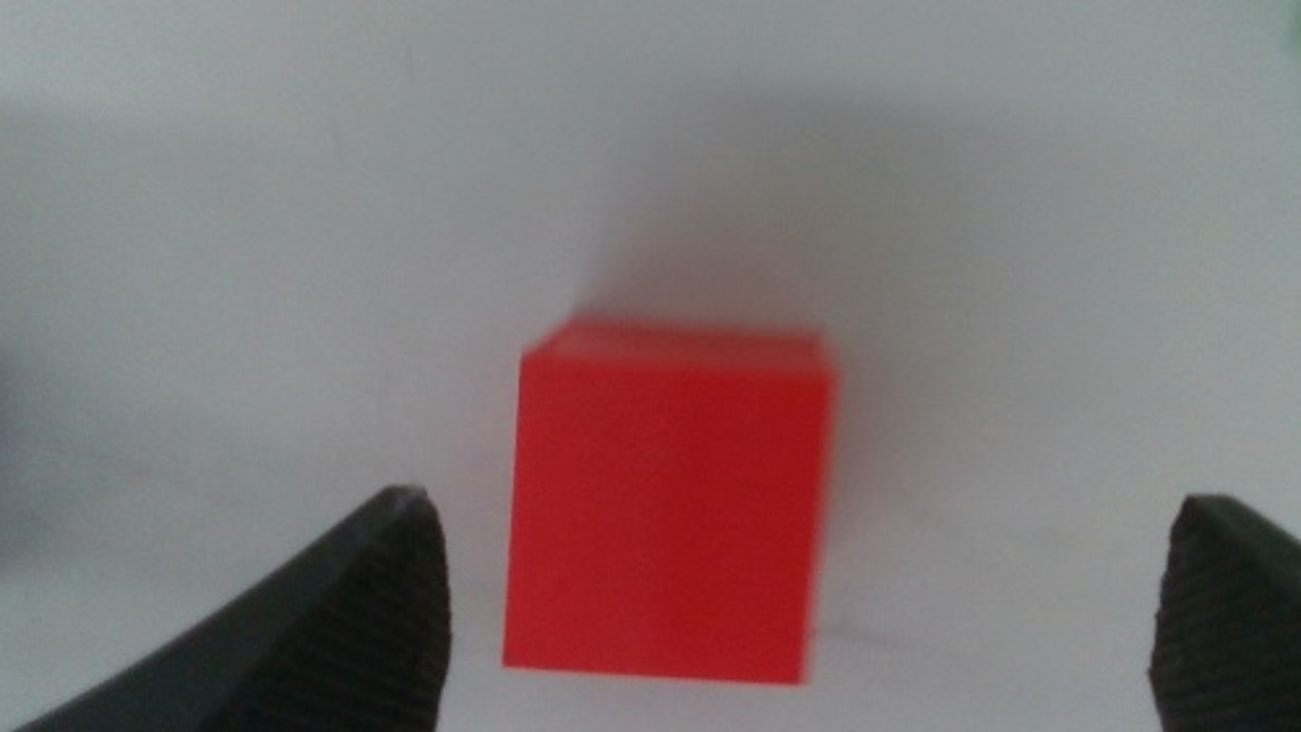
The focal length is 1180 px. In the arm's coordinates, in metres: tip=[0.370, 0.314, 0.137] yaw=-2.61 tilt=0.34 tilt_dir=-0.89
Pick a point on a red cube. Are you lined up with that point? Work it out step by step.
Red cube: at (673, 431)
Spot straight below the gripper: (805, 477)
Error right in the image ≈ -0.018 m
Error up in the image ≈ 0.006 m
Image right, in the arm's axes = (cos(yaw), sin(yaw)) = (cos(-2.61), sin(-2.61)) = (-0.862, -0.507)
Image up, in the arm's axes = (-sin(yaw), cos(yaw)) = (0.507, -0.862)
Move = error right × image right + error up × image up = -0.018 × (-0.862, -0.507) + 0.006 × (0.507, -0.862) = (0.019, 0.004) m
Target = tip + move = (0.370, 0.314) + (0.019, 0.004) = (0.389, 0.318) m
Distance to move = √(0.019² + 0.004²) = 0.019 m
Lined up (within 0.02 m)? 0.019 < 0.02, so yes
